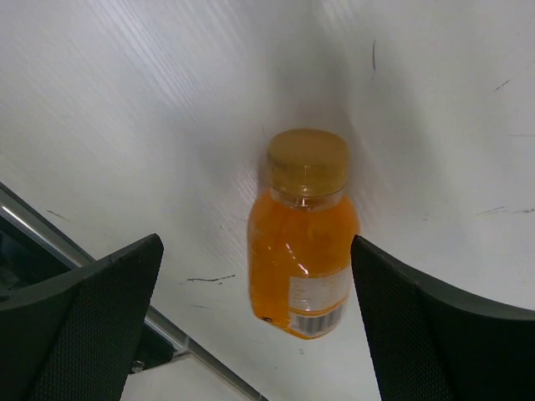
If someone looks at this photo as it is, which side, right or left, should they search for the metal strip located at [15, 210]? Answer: left
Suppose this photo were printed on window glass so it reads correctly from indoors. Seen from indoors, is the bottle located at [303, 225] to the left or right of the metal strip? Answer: right
